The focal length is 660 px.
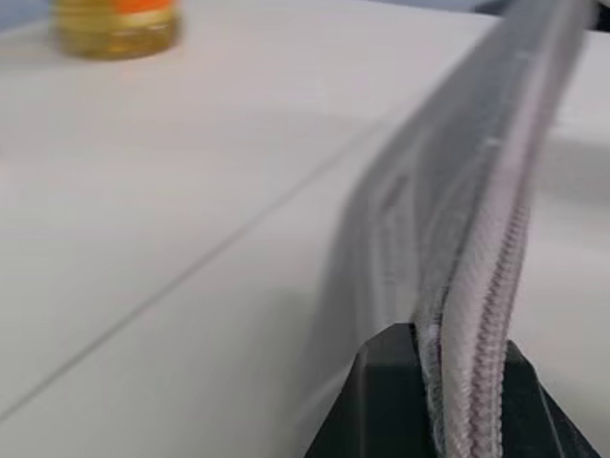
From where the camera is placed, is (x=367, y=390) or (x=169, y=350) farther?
(x=169, y=350)

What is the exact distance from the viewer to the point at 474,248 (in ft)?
0.24

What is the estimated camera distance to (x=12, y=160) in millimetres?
405

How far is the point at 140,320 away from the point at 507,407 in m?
0.22

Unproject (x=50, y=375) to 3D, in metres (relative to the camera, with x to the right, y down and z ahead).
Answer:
(-0.091, 0.053, 0.241)

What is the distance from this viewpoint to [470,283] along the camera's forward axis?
0.230 feet

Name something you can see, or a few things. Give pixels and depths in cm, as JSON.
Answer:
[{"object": "zipper teeth", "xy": [504, 222], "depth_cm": 7.6}]

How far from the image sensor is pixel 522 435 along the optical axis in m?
0.06

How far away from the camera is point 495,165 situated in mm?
83

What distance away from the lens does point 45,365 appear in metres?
0.25

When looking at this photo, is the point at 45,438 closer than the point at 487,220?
No

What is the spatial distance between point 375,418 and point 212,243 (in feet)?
0.83

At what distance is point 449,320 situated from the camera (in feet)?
0.22

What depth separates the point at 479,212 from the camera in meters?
0.08

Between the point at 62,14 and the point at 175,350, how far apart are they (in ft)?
1.32

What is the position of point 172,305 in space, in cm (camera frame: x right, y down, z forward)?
(-5.3, 3.2, 27.2)

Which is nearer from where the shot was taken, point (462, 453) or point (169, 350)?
point (462, 453)
